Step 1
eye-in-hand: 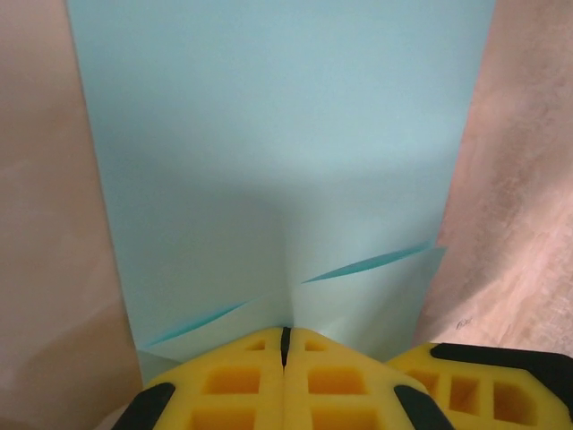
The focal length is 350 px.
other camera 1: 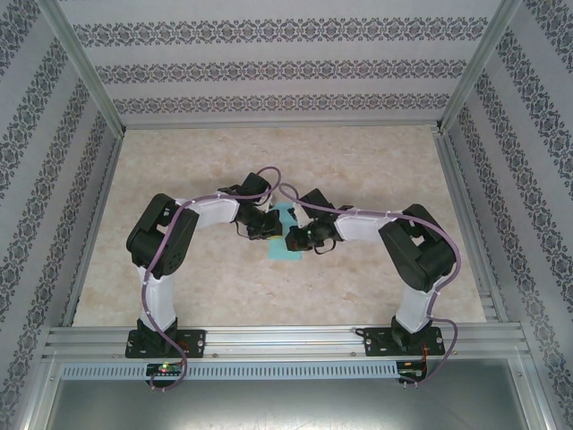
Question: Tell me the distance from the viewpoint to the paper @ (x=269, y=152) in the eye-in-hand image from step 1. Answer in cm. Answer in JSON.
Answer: {"answer_cm": 7.1}

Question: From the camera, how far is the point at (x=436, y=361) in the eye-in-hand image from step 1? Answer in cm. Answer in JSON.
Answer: {"answer_cm": 11.0}

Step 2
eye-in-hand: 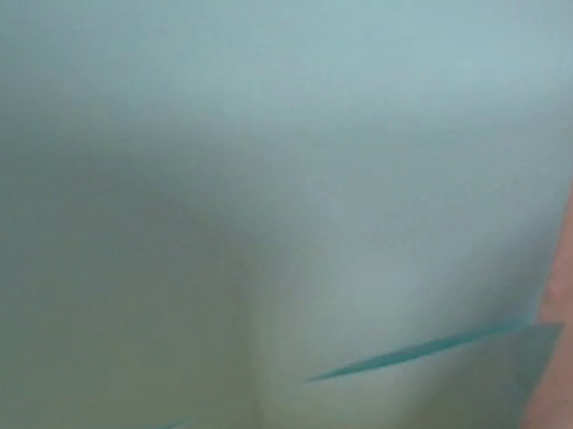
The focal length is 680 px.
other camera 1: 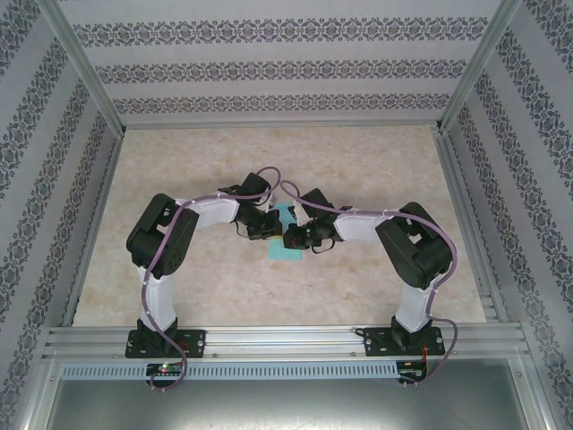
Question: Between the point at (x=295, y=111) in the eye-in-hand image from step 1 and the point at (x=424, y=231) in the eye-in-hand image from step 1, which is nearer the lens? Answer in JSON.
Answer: {"answer": "point at (x=295, y=111) in the eye-in-hand image from step 1"}

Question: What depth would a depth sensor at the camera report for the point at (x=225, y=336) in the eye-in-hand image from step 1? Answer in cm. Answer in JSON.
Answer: {"answer_cm": 8.3}

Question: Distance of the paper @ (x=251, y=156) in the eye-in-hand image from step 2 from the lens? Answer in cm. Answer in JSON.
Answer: {"answer_cm": 7.4}

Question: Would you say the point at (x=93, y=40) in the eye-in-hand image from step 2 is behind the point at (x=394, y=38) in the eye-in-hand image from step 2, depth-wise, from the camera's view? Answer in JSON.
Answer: {"answer": false}

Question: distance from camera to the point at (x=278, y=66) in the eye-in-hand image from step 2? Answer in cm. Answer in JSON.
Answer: {"answer_cm": 7.3}

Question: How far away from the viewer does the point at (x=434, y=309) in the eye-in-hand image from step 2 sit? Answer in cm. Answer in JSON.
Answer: {"answer_cm": 10.5}

